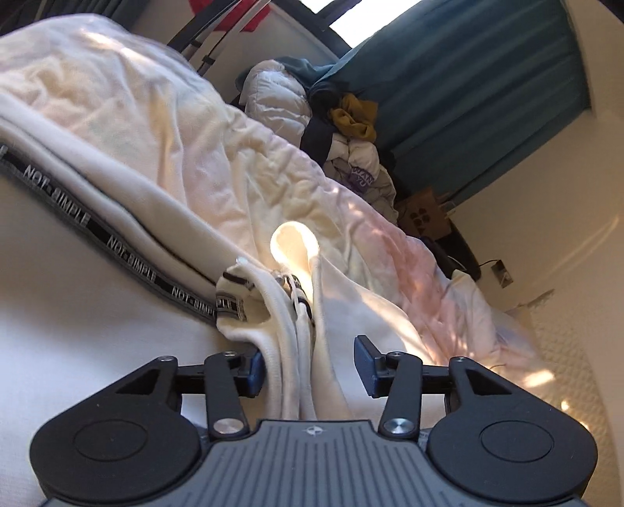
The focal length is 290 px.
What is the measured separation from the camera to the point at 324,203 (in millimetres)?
426

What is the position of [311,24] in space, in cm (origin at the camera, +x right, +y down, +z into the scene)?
(-1.9, -125.1, 107.9)

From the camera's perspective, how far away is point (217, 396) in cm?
7.2

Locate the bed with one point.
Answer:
(58, 331)

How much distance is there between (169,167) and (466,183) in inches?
86.67

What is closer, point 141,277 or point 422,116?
point 141,277

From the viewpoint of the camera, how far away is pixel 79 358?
9.5 cm

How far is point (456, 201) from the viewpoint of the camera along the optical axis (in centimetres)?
204.5

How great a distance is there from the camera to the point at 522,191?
1.670m

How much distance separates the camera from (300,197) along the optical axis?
1.290ft

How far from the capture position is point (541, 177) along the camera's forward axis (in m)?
1.570

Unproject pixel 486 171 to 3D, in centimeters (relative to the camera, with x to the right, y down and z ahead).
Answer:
(130.5, -75.7, 184.0)

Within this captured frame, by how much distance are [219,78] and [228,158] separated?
107.6cm

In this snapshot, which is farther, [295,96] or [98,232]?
[295,96]

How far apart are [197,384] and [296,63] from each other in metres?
1.320

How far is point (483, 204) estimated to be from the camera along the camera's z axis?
190.1cm

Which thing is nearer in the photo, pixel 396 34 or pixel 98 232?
pixel 98 232

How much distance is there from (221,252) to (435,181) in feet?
6.600
